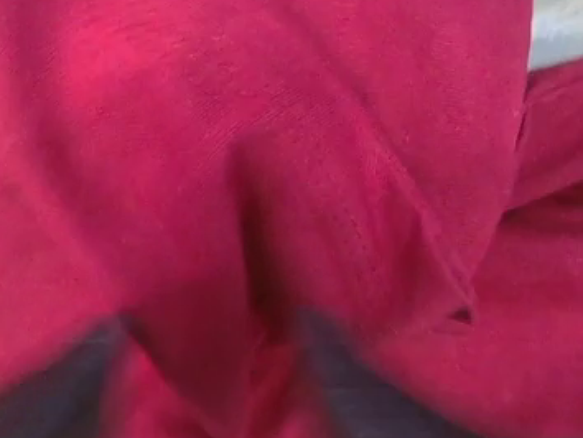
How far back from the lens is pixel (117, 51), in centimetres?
16.6 centimetres.
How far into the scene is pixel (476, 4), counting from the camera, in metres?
0.172 metres or so.
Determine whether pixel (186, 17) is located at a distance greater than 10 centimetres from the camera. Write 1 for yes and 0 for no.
1
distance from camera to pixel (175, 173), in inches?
Estimated at 6.6 inches.
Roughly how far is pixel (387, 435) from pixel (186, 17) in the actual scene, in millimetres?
roughly 124 millimetres
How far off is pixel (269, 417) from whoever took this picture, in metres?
0.182 metres, roughly.
